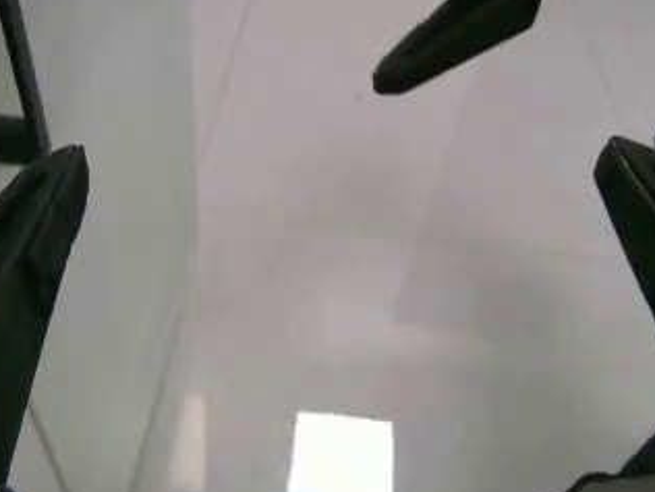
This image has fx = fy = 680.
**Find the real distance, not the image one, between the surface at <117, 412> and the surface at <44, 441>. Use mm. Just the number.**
170

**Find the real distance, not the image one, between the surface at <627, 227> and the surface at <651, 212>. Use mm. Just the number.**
9

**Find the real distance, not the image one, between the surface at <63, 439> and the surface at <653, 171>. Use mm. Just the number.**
401

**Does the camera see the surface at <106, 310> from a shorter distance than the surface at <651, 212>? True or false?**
false

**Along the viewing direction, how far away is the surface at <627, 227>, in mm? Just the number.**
124

